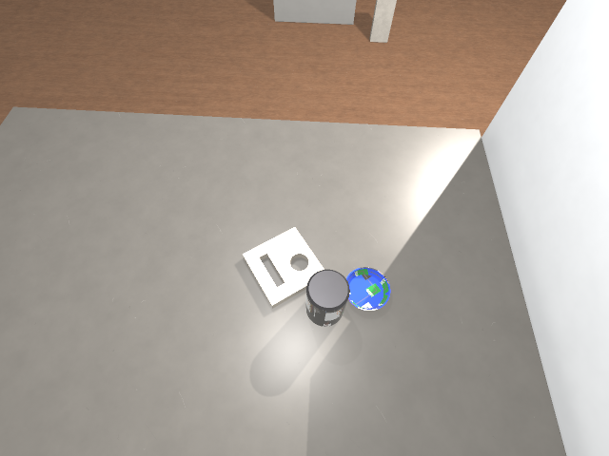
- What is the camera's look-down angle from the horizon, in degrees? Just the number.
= 60
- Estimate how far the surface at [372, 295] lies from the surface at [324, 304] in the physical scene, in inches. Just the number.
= 6
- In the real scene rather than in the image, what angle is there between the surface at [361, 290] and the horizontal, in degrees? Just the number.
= 0
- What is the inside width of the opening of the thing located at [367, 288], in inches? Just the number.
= 3
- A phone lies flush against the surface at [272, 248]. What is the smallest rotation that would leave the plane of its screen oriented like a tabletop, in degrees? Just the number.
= 0
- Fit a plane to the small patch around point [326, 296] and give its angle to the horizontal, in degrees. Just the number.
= 0
